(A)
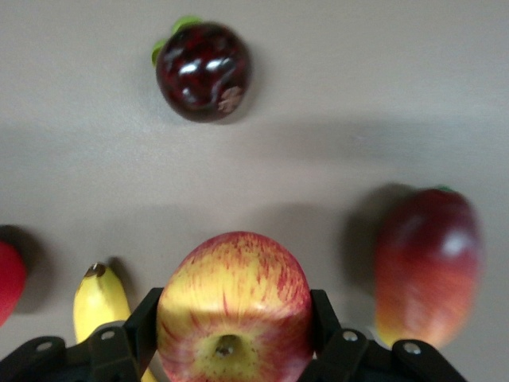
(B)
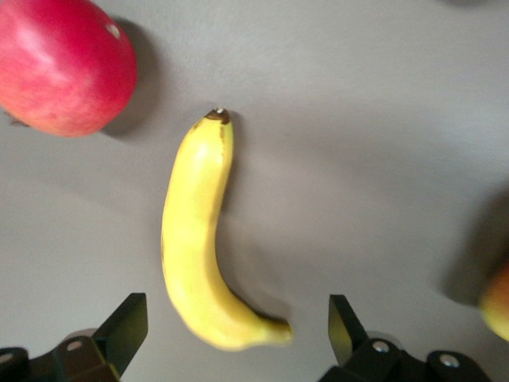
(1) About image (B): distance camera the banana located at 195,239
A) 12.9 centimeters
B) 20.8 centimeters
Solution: B)
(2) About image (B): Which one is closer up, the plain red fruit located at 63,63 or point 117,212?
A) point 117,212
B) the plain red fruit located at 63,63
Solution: B)
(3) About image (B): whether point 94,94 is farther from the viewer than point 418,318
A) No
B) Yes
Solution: A)
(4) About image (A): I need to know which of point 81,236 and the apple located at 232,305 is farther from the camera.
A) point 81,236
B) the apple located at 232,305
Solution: A)
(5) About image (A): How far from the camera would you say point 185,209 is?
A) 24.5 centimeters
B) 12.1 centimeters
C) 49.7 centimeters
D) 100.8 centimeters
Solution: A)
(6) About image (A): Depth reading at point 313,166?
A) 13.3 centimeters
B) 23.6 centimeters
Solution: B)
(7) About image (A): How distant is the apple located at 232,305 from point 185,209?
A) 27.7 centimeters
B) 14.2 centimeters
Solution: B)
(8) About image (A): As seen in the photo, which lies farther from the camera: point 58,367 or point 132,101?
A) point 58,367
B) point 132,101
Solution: B)
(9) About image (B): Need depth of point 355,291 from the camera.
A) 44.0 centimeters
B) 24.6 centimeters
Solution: B)
